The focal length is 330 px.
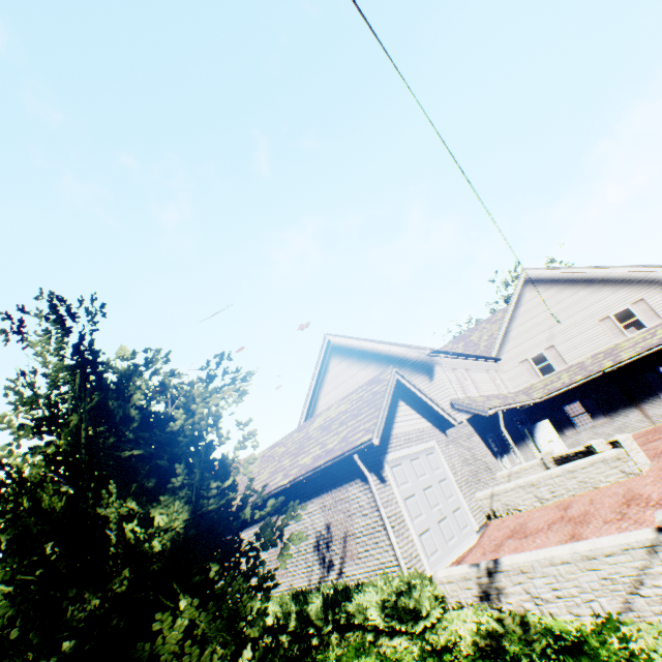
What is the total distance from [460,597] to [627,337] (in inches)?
752

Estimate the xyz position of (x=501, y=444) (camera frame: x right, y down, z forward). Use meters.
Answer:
(8.26, 5.50, 16.06)

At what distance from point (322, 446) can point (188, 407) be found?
8207 millimetres

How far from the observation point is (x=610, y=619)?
345 cm

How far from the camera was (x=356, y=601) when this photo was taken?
320 inches

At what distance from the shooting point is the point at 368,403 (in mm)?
10938

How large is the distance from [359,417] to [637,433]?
16573 mm

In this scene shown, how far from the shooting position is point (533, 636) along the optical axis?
19.0 ft

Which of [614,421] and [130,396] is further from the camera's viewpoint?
[614,421]

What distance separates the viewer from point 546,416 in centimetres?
2117

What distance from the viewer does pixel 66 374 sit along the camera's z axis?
11.8ft

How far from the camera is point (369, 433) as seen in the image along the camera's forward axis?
30.1 feet

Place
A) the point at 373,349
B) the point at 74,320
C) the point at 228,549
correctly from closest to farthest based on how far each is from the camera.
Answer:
the point at 228,549
the point at 74,320
the point at 373,349

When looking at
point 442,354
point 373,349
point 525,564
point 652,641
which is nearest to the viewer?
point 652,641

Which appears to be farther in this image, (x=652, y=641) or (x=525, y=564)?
(x=525, y=564)

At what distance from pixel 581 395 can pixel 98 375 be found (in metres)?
24.4

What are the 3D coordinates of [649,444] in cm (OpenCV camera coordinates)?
(1156, 412, 1203)

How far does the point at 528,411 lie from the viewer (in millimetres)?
21906

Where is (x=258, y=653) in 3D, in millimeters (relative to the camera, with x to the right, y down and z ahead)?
(-532, 2350, 2414)

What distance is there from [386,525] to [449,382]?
29.9 ft

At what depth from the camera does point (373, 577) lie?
877 cm

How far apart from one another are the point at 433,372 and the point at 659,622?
11.2 meters
